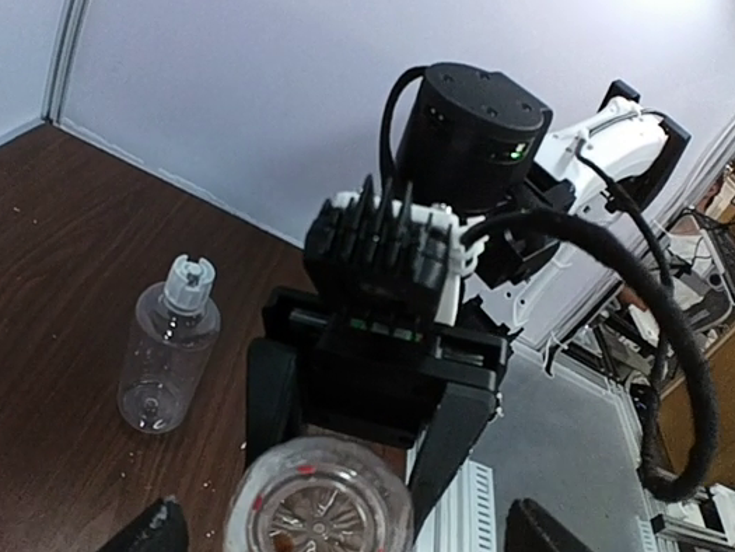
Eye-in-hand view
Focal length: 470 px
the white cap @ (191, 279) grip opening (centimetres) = 3.0
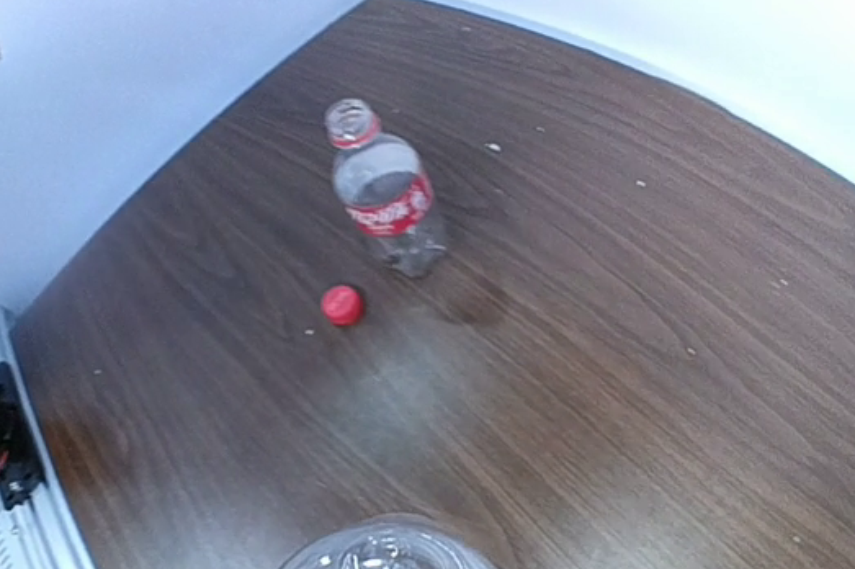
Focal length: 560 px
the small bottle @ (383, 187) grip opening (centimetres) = 5.8
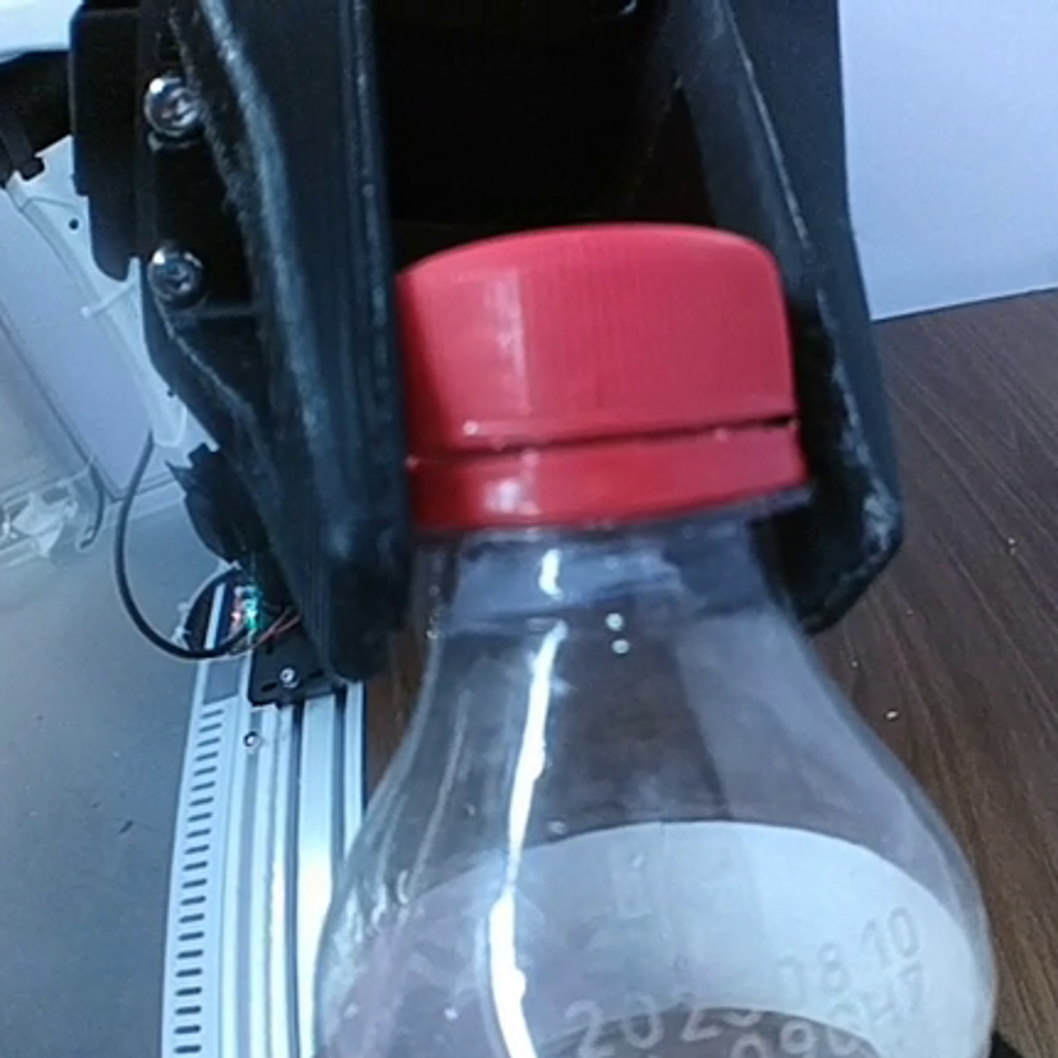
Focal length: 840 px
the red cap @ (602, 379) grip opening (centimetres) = 1.8
